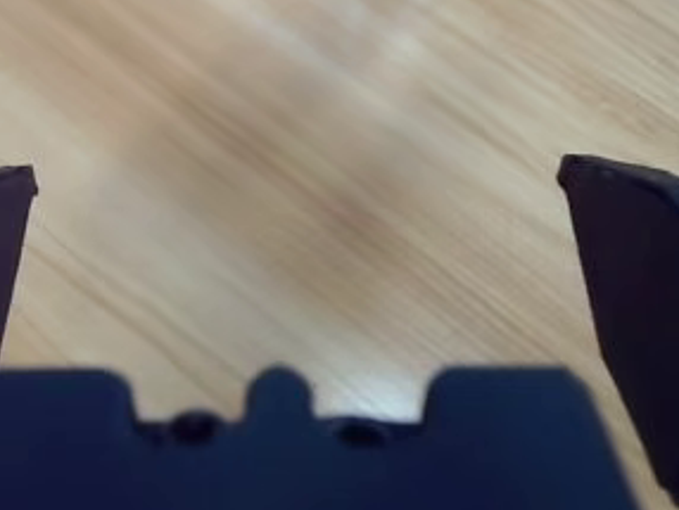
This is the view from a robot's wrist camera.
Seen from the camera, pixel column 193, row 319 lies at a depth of 28 cm.
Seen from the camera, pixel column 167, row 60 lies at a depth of 29 cm.
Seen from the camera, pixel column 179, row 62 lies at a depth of 29 cm.
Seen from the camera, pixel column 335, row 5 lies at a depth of 29 cm.
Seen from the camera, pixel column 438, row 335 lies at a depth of 28 cm.
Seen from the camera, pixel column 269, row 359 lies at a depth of 28 cm.
